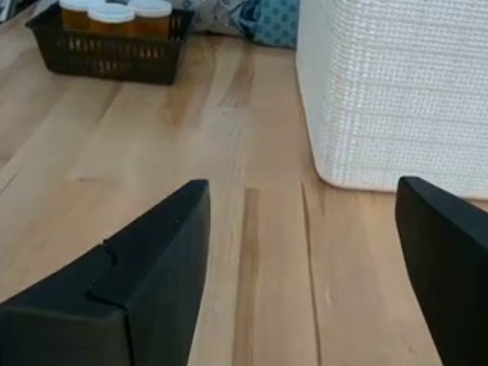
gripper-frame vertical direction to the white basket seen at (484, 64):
down
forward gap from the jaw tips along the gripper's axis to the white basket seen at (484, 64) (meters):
0.226
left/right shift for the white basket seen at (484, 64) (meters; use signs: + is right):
0.134
